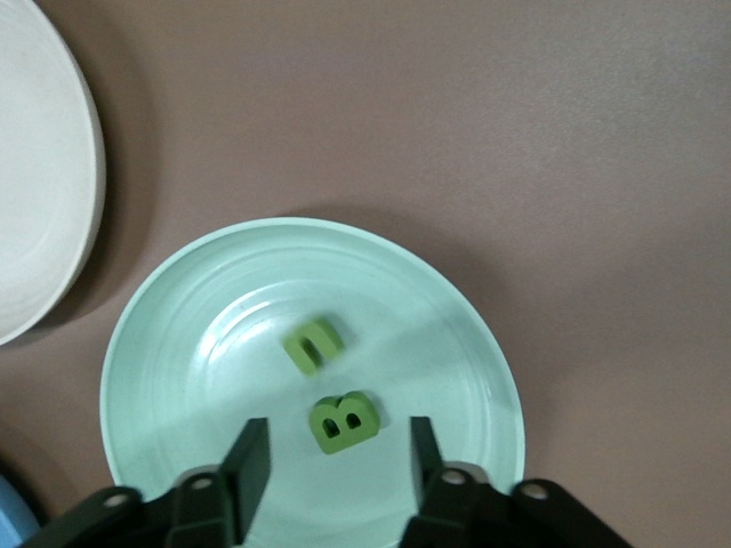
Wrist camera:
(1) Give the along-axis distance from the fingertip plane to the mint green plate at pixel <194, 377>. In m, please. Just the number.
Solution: 0.064
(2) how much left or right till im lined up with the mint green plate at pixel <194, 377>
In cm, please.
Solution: left by 7.8
